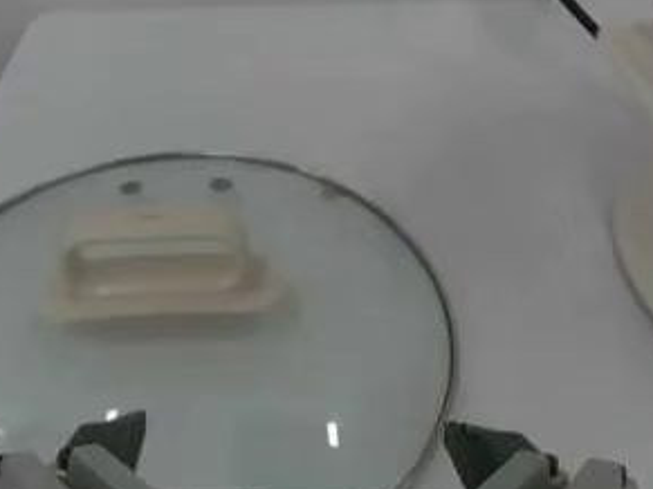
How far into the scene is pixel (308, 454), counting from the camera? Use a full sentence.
Pixel (308, 454) is at a depth of 310 mm.
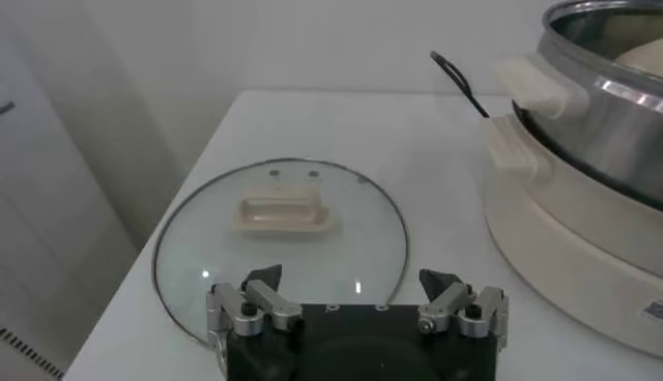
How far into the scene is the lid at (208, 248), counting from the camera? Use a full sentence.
The lid at (208, 248) is at a depth of 370 mm.
